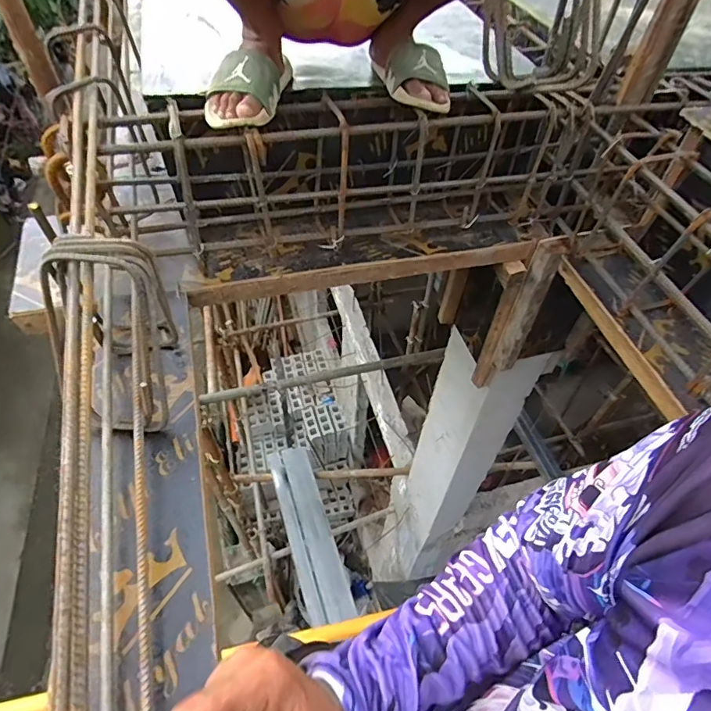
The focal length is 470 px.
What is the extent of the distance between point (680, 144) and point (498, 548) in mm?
1022

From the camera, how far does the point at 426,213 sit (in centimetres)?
120.3

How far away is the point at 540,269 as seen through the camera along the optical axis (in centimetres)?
116.3

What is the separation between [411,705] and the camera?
0.27 metres

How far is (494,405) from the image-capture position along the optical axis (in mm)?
1824

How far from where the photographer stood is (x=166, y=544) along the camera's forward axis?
0.64 meters

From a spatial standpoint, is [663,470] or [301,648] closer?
[663,470]

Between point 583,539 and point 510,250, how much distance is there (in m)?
0.98

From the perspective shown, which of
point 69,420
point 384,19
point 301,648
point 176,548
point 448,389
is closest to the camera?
point 69,420

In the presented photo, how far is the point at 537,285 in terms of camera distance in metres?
1.20

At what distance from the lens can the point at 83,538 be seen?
1.456 feet

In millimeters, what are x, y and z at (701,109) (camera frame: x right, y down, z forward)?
(760, -535, 1035)

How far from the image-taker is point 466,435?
1.94m

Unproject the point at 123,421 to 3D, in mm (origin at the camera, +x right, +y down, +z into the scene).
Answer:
(-356, 105, 736)

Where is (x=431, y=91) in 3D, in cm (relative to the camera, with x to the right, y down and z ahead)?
(14.8, -49.9, 93.4)

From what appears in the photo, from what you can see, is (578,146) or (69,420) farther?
(578,146)

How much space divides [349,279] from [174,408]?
1.581 ft

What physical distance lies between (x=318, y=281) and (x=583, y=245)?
639 millimetres

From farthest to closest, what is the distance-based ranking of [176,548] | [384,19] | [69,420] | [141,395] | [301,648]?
[301,648] > [384,19] > [141,395] > [176,548] > [69,420]

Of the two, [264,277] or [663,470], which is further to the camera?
[264,277]

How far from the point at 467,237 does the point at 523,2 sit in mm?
904

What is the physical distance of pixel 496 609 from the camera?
30.7cm

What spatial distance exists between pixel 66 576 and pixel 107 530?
8.33 inches
